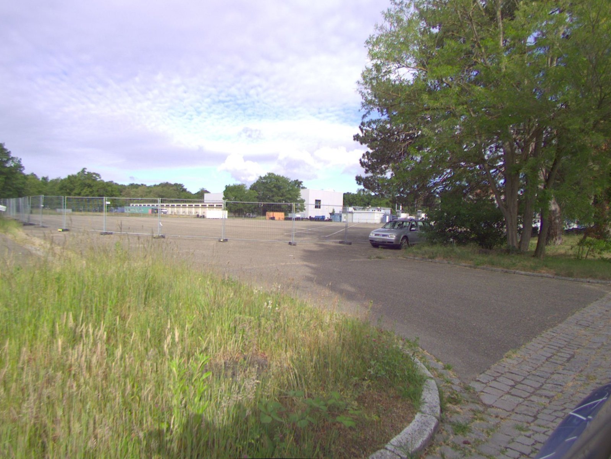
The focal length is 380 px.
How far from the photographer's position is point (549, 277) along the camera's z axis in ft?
36.4

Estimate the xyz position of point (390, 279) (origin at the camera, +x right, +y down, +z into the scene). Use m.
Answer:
(1.99, 1.13, 9.20)

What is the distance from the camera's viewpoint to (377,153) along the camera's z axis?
76.1ft

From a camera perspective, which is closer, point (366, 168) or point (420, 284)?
point (420, 284)

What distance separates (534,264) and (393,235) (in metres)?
6.69

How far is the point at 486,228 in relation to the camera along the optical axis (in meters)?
15.3

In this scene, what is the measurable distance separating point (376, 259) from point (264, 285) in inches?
262

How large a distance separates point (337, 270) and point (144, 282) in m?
6.16

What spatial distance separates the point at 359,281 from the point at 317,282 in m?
0.97

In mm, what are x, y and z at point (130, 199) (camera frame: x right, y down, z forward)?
(-9271, -1528, 19383)

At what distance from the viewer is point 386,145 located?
22.9 m

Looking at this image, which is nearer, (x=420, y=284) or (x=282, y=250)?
(x=420, y=284)

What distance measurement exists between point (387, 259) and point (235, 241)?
804 centimetres

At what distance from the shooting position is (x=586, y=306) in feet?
24.7

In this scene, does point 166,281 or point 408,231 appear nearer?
point 166,281

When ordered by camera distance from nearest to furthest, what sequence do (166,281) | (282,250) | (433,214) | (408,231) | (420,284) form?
1. (166,281)
2. (420,284)
3. (282,250)
4. (433,214)
5. (408,231)

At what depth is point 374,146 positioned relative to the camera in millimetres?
22825

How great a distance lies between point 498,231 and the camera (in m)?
16.3

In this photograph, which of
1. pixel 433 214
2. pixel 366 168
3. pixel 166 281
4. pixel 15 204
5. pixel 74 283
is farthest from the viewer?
pixel 15 204

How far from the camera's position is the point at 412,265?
40.2ft

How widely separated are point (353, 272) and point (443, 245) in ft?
24.9

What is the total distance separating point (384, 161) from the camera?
22.6 metres

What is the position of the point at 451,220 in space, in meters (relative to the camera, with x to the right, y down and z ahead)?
(6.13, -0.37, 16.56)
